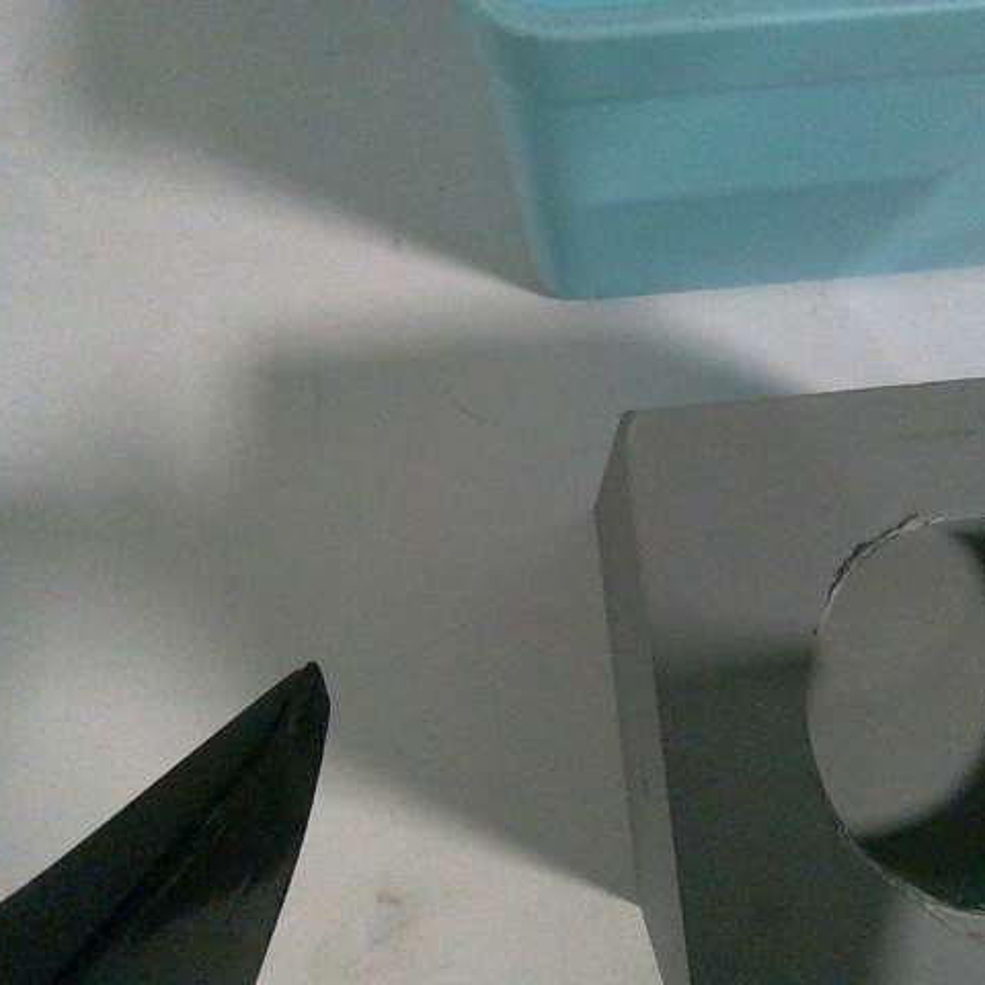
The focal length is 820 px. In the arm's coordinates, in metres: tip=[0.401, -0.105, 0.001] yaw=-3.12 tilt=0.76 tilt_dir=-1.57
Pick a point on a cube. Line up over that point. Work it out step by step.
Cube: at (840, 516)
Going straight down, the gripper lands at: (636, 677)
Offset right in the picture ≈ 0.026 m
Offset up in the picture ≈ 0.022 m
Picture right, in the arm's axes = (cos(yaw), sin(yaw)) = (cos(-3.12), sin(-3.12)) = (-1.000, -0.022)
Picture up, in the arm's axes = (-sin(yaw), cos(yaw)) = (0.022, -1.000)
Move = offset right · picture right + offset up · picture up = 0.026 · (-1.000, -0.022) + 0.022 · (0.022, -1.000) = (-0.026, -0.023) m
Goal = tip + move = (0.401, -0.105) + (-0.026, -0.023) = (0.375, -0.128) m
Length of the move = √((-0.026)² + (-0.023)²) = 0.035 m
Lined up before moving (within 0.02 m)? 0.035 ≥ 0.02, so no
